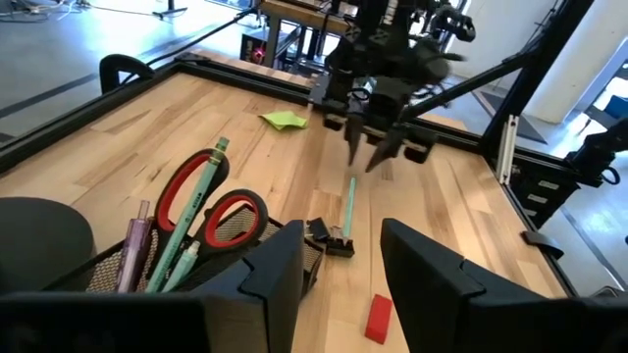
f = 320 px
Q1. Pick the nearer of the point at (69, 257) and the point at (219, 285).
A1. The point at (219, 285).

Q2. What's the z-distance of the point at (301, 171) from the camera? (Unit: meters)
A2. ~0.513m.

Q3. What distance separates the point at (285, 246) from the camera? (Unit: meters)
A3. ~0.082m.

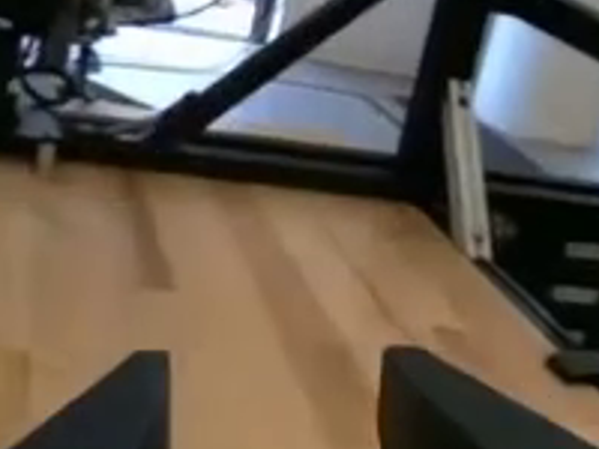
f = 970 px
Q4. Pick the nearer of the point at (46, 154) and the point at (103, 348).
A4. The point at (103, 348).

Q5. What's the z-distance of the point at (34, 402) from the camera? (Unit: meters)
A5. ~0.425m.

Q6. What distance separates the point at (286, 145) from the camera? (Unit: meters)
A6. ~0.836m.

